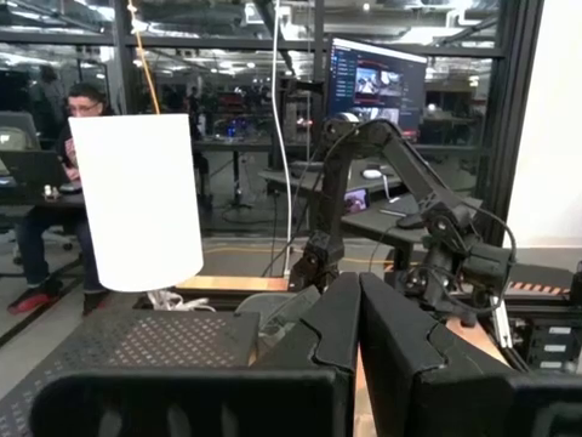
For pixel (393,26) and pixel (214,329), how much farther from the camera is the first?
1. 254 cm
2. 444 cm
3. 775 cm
1
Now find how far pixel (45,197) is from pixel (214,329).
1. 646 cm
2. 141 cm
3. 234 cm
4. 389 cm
2
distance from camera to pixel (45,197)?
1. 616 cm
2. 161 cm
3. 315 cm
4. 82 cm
2
